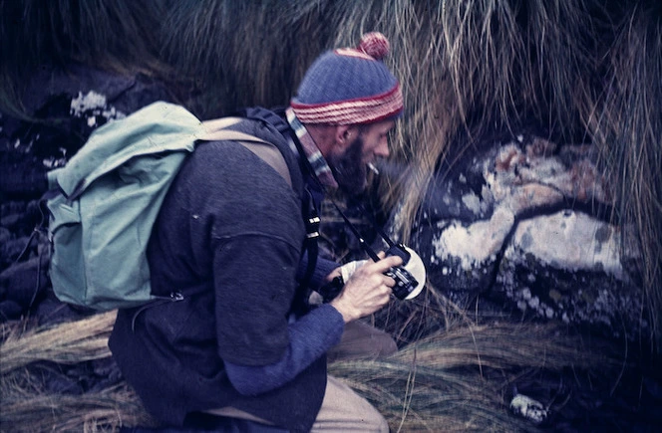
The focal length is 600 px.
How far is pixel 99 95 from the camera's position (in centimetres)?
345

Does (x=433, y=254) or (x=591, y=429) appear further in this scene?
(x=433, y=254)

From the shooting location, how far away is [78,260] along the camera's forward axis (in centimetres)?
149

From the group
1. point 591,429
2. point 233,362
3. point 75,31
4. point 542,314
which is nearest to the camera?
point 233,362

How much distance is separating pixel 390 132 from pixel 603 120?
904 millimetres

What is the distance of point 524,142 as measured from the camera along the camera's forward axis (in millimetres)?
2564

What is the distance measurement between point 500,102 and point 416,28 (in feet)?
1.58

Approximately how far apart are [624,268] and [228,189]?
5.15 feet

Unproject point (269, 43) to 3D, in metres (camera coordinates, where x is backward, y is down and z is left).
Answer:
(-3.10, -0.89, 0.31)

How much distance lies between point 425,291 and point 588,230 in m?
0.72

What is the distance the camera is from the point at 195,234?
4.71 ft

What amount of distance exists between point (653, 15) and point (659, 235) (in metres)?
0.78

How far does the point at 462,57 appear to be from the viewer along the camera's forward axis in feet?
8.38

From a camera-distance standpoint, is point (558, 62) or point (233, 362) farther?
point (558, 62)

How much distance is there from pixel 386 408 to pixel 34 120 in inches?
97.5

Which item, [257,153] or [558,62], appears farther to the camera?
[558,62]

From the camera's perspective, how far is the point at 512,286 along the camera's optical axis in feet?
8.25

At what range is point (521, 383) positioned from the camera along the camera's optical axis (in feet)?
7.41

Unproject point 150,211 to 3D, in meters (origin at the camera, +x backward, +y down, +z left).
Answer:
(-1.46, -0.01, 0.44)

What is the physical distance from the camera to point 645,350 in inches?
87.4

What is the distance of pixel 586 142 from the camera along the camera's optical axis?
2.39 meters

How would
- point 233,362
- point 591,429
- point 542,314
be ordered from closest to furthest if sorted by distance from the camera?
point 233,362
point 591,429
point 542,314

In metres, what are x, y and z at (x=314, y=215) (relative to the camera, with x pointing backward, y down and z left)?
(-1.62, 0.00, 0.04)
